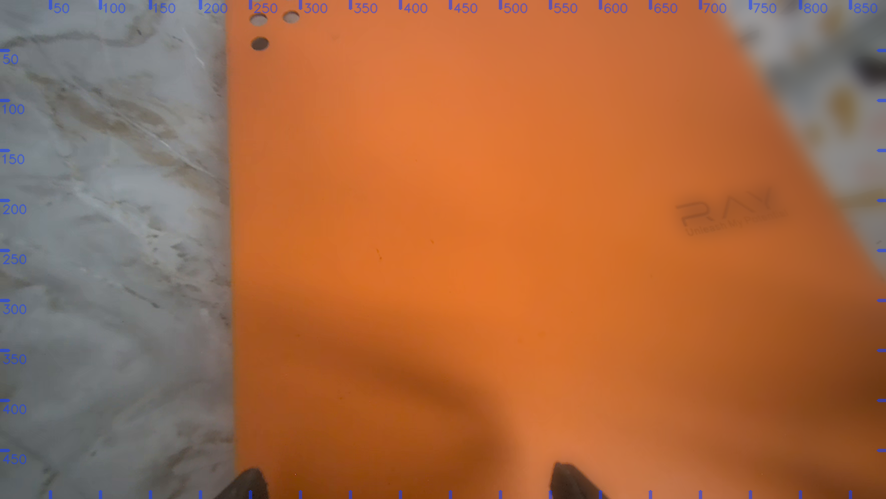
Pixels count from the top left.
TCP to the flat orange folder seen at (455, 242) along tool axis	0.065 m
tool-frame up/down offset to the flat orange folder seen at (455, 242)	0.046 m up
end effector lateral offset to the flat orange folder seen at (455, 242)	0.020 m right
